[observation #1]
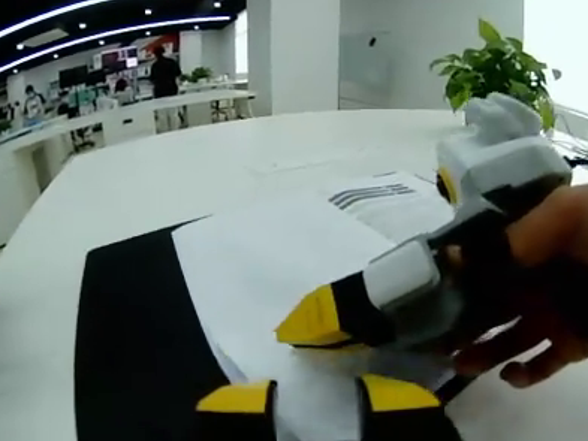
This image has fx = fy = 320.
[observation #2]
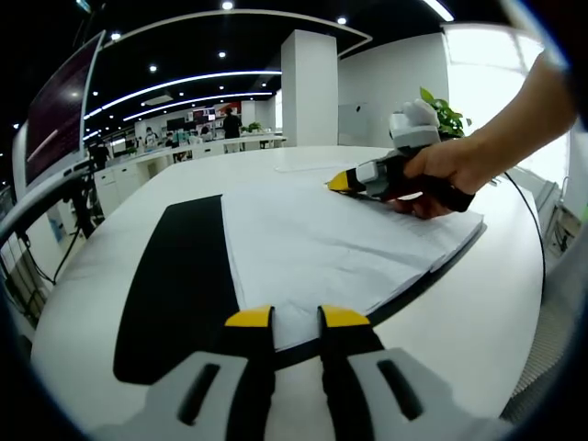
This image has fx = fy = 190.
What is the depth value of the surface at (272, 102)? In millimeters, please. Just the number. 5882
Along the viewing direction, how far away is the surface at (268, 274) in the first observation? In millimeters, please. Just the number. 266
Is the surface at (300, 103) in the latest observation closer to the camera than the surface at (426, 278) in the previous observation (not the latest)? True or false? false
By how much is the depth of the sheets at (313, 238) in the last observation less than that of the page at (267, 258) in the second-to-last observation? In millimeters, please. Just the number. 92
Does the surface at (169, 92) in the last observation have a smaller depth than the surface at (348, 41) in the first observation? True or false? false
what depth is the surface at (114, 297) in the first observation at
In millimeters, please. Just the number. 248
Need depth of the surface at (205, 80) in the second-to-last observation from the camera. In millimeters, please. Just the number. 4933
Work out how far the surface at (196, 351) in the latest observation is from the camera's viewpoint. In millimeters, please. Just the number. 89
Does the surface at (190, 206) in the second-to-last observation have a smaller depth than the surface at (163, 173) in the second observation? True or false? true
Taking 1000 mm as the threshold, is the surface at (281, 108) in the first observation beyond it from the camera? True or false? true
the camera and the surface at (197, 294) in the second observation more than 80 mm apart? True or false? true
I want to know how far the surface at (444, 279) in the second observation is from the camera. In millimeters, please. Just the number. 135
